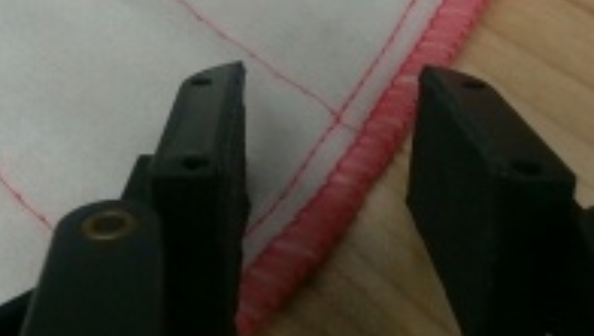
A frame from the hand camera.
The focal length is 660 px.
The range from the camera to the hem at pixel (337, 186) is 113 mm.
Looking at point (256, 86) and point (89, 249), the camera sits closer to point (89, 249).
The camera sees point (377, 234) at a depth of 110 mm.
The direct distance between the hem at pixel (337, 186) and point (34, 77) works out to 59 mm.
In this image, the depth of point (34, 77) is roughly 119 mm.
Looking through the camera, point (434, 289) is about 107 mm away.
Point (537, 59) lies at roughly 123 mm from the camera.
